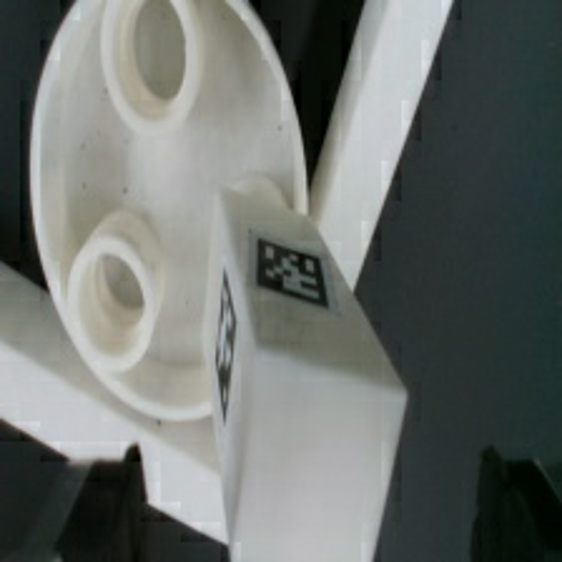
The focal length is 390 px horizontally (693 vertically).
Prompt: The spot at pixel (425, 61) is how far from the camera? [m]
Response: 0.142 m or so.

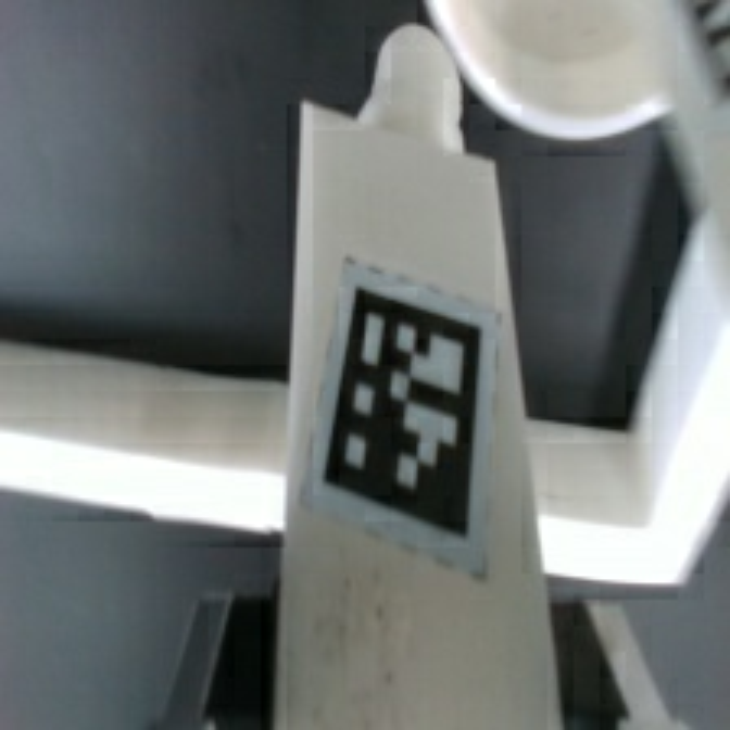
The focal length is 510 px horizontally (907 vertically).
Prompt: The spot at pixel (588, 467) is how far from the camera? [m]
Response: 0.212 m or so.

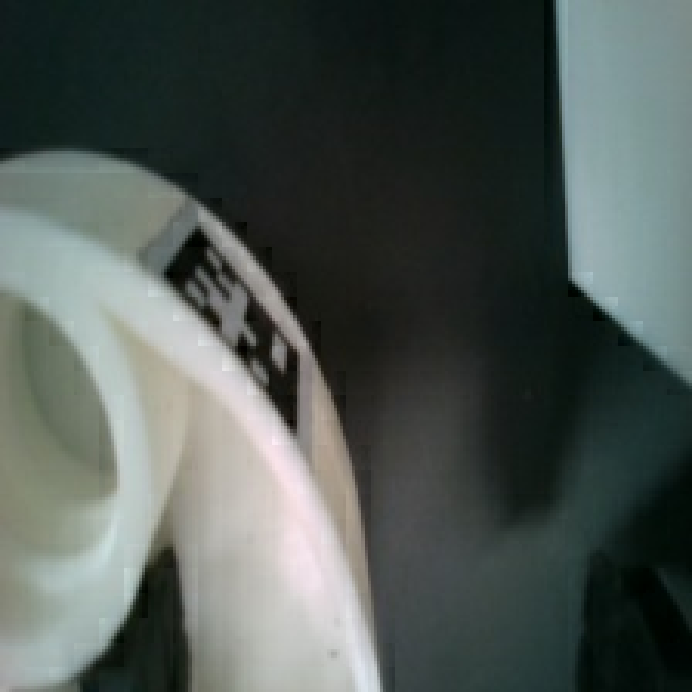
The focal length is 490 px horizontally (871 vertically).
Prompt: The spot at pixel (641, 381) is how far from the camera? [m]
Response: 0.095 m or so.

